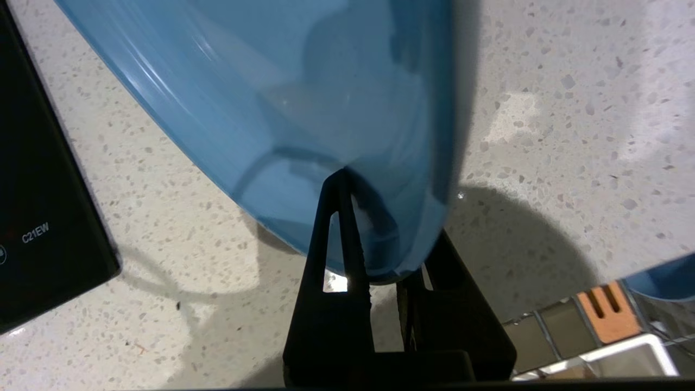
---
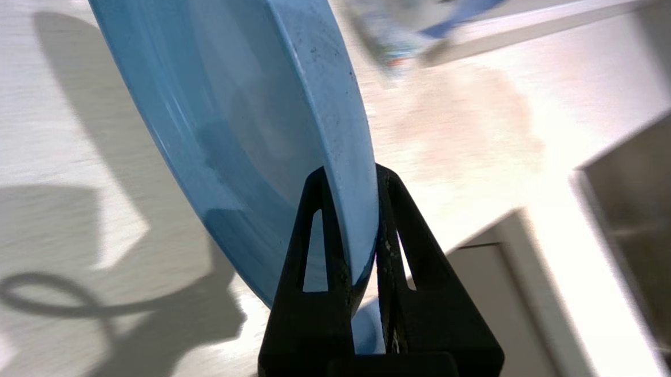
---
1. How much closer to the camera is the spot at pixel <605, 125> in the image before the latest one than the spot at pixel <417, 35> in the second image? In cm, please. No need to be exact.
16 cm
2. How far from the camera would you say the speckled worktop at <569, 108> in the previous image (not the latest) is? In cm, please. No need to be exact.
14 cm
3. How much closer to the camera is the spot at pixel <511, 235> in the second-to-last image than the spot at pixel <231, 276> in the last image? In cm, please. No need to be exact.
10 cm
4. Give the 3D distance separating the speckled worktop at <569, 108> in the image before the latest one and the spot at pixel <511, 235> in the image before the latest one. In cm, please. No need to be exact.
6 cm
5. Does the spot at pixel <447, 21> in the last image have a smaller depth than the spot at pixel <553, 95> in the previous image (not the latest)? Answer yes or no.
No
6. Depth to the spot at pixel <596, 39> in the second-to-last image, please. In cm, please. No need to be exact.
14 cm
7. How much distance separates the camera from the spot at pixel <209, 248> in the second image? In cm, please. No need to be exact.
25 cm
